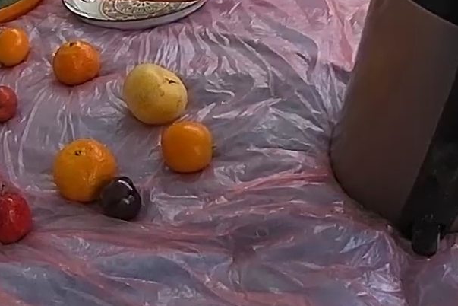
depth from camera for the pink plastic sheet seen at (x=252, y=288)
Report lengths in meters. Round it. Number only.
0.27
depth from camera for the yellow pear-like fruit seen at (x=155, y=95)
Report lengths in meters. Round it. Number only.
0.36
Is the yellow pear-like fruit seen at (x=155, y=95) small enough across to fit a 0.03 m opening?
No.
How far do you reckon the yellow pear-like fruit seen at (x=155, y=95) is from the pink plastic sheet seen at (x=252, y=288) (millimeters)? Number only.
173
